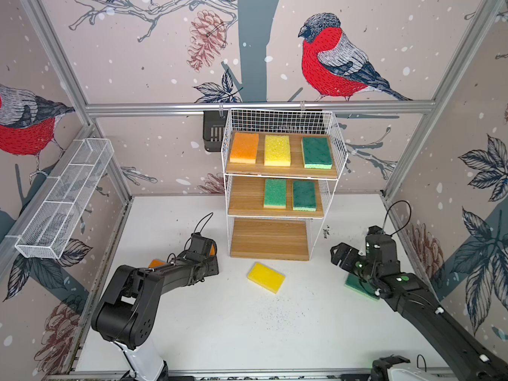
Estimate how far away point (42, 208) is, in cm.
71.4
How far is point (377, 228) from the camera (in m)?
0.755
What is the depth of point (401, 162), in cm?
113.3
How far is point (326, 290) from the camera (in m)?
0.939
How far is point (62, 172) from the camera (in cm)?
79.8
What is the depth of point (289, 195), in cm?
87.8
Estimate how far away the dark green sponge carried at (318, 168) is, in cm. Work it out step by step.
True size ≈ 7.1 cm
Edge pixels: (304, 168), (331, 169)
Size in pixels = √((331 − 304)² + (169 − 168)²) = 27 px
Focal length ≈ 270 px
Depth = focal length × true size ÷ size in pixels = 270 × 7.1 ÷ 27 = 71.0 cm
